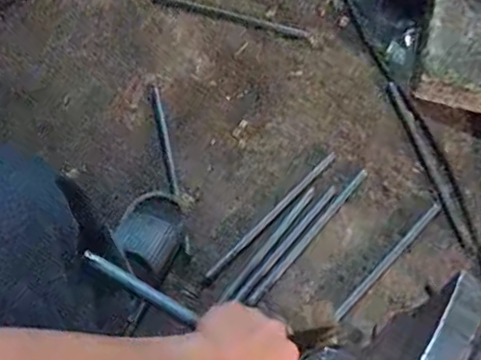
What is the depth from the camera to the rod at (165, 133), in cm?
97.0
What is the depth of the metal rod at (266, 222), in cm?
91.8
